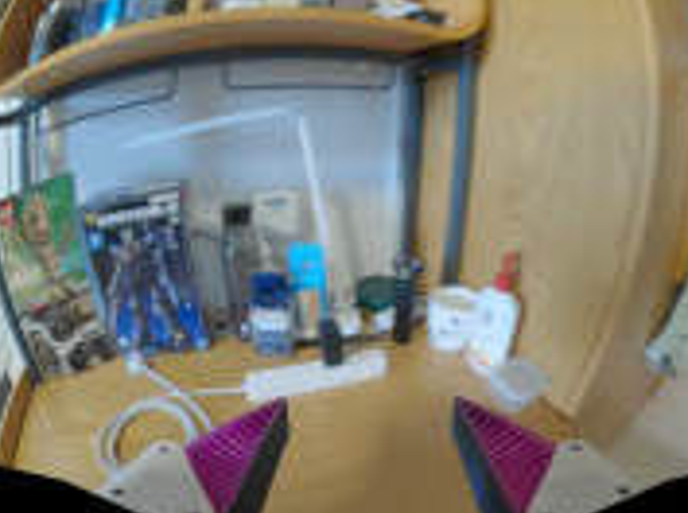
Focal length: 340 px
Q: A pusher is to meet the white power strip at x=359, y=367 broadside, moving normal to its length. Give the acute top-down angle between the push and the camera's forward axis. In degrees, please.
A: 17
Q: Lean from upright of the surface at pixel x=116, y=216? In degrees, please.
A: 3
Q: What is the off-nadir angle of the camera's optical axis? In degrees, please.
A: 68
